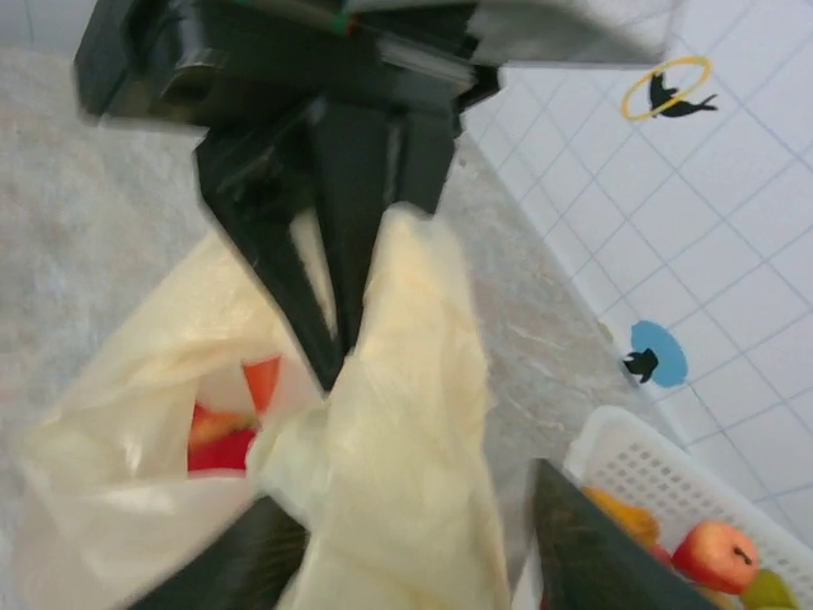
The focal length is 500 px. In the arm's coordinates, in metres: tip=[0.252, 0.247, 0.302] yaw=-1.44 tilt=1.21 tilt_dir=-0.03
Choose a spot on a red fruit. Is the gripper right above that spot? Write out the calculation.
Red fruit: pixel (715, 555)
Spot straight below the gripper: (422, 487)
Error right in the picture ≈ 0.329 m
Error up in the picture ≈ 0.072 m (measured in the arm's xy plane; from this camera angle, the point appears below the landing spot)
Picture right, in the arm's axes = (cos(yaw), sin(yaw)) = (cos(-1.44), sin(-1.44)) = (0.130, -0.991)
Picture up, in the arm's axes = (-sin(yaw), cos(yaw)) = (0.991, 0.130)
Move = error right × picture right + error up × picture up = 0.329 × (0.130, -0.991) + 0.072 × (0.991, 0.130) = (0.114, -0.317) m
Target = tip + move = (0.252, 0.247) + (0.114, -0.317) = (0.366, -0.070) m
Distance to move = √(0.114² + (-0.317)²) = 0.337 m
Lined up (within 0.02 m)? 0.337 ≥ 0.02, so no
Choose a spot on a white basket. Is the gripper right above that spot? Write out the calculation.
White basket: pixel (619, 456)
Spot straight below the gripper: (422, 487)
Error right in the picture ≈ 0.278 m
Error up in the picture ≈ 0.149 m
Picture right, in the arm's axes = (cos(yaw), sin(yaw)) = (cos(-1.44), sin(-1.44)) = (0.130, -0.991)
Picture up, in the arm's axes = (-sin(yaw), cos(yaw)) = (0.991, 0.130)
Move = error right × picture right + error up × picture up = 0.278 × (0.130, -0.991) + 0.149 × (0.991, 0.130) = (0.184, -0.256) m
Target = tip + move = (0.252, 0.247) + (0.184, -0.256) = (0.436, -0.009) m
Distance to move = √(0.184² + (-0.256)²) = 0.315 m
Lined up (within 0.02 m)? 0.315 ≥ 0.02, so no
